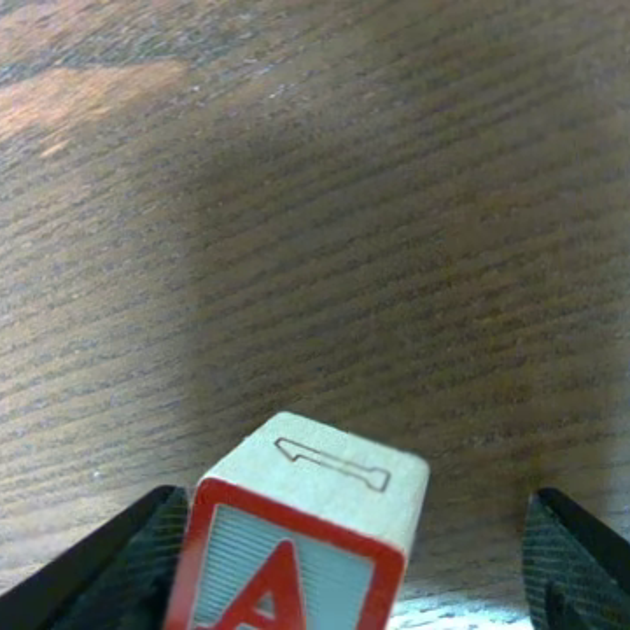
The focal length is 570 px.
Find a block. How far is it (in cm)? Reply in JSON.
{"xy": [307, 501], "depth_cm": 7.5}
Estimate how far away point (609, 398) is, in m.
0.092
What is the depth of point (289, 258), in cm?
10.1
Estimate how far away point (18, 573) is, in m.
0.122
